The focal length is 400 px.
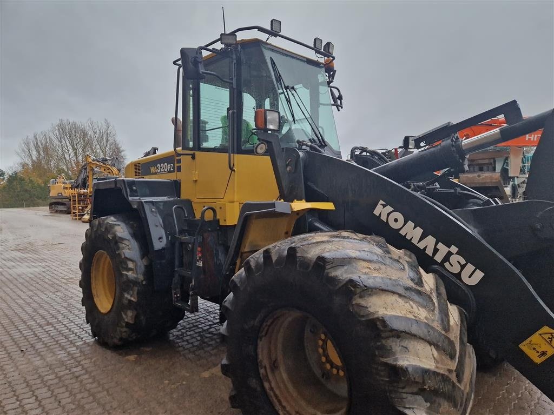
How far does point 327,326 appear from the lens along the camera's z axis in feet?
6.50

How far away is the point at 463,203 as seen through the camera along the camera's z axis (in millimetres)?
3621

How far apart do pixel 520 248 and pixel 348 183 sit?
1104 mm

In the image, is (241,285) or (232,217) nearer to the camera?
(241,285)

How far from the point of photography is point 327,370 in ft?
8.09

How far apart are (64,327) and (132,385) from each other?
198 cm

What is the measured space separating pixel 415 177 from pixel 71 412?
3.11 metres

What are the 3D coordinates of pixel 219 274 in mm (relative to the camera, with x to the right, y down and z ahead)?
(-525, 609, 3662)

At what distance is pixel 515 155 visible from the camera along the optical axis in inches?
368

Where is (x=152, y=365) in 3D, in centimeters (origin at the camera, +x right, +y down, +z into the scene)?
(-114, 145, 368)

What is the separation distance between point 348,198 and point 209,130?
5.63ft

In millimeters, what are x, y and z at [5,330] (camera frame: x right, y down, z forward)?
(-3160, 1437, 4672)

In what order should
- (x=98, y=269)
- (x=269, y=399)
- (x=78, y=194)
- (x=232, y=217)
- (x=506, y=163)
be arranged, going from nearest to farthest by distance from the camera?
(x=269, y=399) → (x=232, y=217) → (x=98, y=269) → (x=506, y=163) → (x=78, y=194)

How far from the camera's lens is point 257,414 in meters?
2.31

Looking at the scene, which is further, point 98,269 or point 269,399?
point 98,269

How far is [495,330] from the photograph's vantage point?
85.0 inches

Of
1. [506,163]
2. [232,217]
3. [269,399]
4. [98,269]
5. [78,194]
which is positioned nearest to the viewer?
[269,399]

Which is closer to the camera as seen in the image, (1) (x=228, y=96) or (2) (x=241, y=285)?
(2) (x=241, y=285)

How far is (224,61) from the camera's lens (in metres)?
3.62

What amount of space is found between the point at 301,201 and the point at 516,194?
8.70m

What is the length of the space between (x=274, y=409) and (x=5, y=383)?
8.40ft

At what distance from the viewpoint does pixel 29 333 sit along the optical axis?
4578mm

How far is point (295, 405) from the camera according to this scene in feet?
7.59
